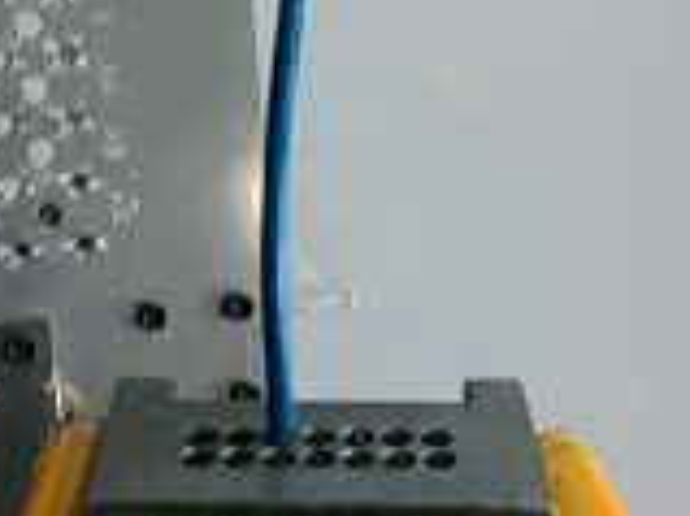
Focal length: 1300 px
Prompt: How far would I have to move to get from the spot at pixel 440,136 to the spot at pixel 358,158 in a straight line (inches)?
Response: 3.1

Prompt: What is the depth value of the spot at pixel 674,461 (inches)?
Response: 49.9

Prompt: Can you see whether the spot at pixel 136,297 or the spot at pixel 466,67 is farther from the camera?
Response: spot at pixel 466,67

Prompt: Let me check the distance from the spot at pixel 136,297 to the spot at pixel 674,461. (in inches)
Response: 37.3

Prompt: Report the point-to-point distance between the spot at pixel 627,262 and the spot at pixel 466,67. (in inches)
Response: 9.6

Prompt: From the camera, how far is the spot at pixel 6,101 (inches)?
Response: 15.9

